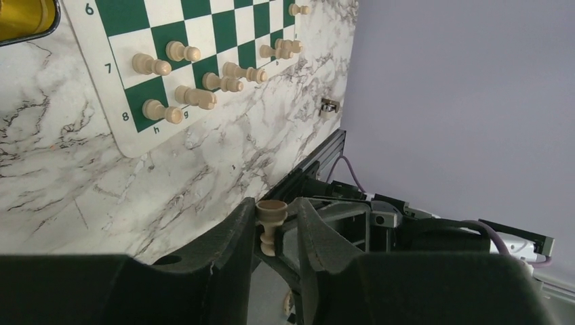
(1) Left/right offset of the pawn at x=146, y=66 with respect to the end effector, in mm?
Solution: Left 100 mm
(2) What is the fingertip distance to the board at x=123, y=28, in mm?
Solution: 171 mm
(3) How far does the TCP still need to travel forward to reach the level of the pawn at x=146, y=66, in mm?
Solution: 119 mm
